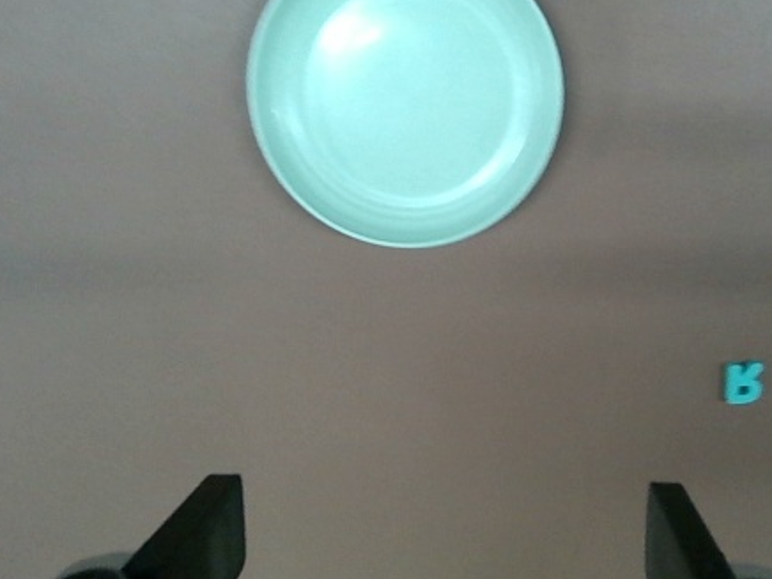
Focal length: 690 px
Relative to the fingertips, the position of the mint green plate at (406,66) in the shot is higher.
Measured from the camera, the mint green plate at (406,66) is 45.5 cm away.
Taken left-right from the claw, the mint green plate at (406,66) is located 4.5 cm to the left.
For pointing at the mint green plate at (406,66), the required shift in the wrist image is up.
